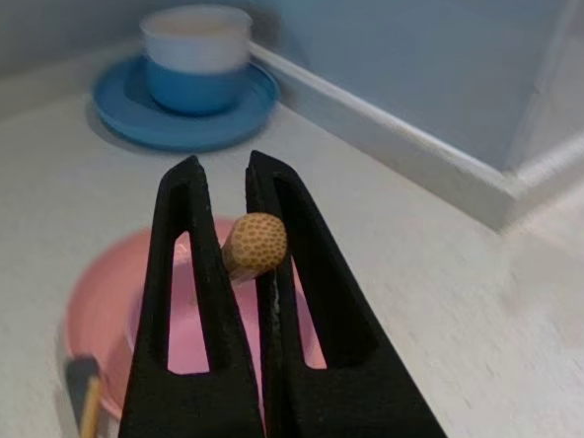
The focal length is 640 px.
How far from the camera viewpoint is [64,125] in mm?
633

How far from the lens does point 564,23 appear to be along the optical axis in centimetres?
47.1

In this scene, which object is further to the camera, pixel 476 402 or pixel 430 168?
pixel 430 168

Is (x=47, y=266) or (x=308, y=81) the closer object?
(x=47, y=266)

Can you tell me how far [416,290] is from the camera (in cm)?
49.5

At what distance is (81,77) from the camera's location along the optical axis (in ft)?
2.30

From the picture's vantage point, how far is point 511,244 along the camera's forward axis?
0.55 m

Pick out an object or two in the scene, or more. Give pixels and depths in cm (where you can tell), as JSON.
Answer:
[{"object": "blue plate", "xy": [147, 122], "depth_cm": 63.0}, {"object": "pink bowl", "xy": [186, 325]}, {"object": "light-wood chopstick", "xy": [255, 245]}, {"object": "pink plate", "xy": [98, 315], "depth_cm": 42.0}]

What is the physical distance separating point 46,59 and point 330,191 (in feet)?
1.17

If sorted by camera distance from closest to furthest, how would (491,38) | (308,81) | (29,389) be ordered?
1. (29,389)
2. (491,38)
3. (308,81)

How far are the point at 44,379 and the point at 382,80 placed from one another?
0.40 m

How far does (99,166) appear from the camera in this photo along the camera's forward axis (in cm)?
58.5

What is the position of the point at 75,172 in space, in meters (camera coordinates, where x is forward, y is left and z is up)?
(0.573, 0.201, 0.043)

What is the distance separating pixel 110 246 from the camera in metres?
0.45

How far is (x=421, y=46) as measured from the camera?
56.4 centimetres

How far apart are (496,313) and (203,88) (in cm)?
33.8

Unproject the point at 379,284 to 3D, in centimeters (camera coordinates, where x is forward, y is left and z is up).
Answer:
(49.5, -6.2, -4.9)

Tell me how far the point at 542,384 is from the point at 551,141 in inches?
8.51
